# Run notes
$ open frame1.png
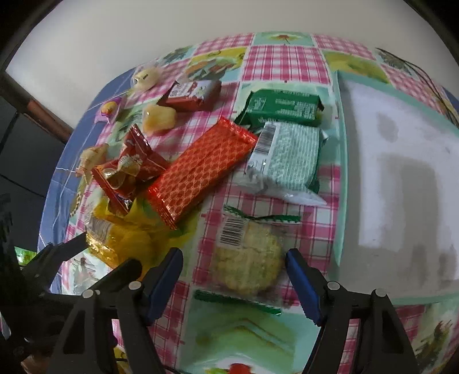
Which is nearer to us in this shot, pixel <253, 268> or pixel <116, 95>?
Pixel <253, 268>
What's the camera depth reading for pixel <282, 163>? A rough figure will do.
Roughly 121 mm
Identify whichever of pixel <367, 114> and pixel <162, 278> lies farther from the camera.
Pixel <367, 114>
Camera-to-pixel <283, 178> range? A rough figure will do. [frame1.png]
Roughly 119 mm
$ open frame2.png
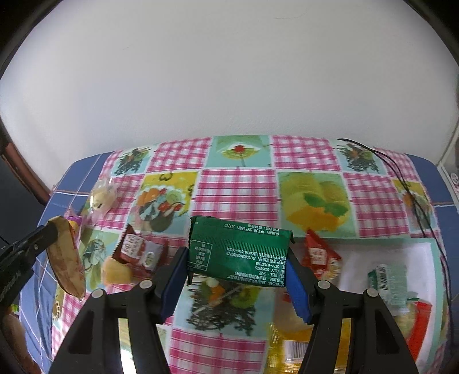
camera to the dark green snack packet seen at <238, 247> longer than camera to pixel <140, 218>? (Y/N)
N
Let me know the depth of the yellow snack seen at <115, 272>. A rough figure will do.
Roughly 184 mm
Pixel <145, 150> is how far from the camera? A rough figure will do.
Roughly 362 mm
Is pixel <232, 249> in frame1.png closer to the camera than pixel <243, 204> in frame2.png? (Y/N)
Y
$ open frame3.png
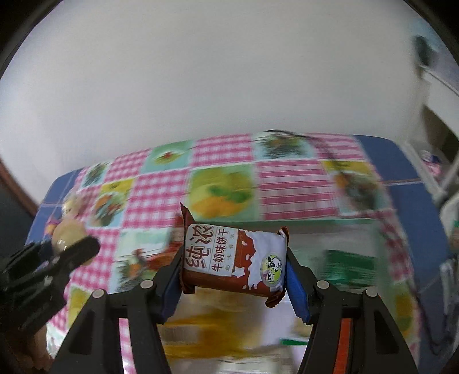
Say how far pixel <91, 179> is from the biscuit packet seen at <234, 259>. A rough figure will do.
Roughly 488 mm
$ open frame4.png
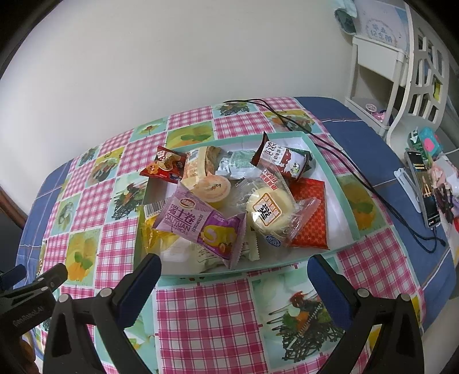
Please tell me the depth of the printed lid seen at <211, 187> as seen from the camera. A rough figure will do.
Roughly 235 mm
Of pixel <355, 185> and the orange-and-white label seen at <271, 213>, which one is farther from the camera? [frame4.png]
Pixel <355, 185>
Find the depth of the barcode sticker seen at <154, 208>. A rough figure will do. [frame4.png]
Roughly 214 mm
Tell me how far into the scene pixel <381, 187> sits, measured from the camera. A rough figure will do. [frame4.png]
Roughly 248 mm
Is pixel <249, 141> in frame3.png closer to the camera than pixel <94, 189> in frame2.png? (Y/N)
N
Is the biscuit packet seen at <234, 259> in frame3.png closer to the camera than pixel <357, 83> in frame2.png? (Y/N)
Y
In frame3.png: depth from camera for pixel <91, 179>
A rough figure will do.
Roughly 372 mm
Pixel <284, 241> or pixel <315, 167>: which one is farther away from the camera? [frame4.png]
Pixel <315, 167>
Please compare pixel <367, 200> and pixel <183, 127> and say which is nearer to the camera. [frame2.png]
Pixel <367, 200>
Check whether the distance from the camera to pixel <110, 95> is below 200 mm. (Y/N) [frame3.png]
N
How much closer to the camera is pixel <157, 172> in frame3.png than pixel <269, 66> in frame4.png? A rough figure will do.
76 mm
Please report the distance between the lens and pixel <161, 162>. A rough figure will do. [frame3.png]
Roughly 351 mm
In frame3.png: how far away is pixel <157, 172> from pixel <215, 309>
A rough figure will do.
Roughly 274 mm
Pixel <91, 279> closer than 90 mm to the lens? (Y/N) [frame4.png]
N
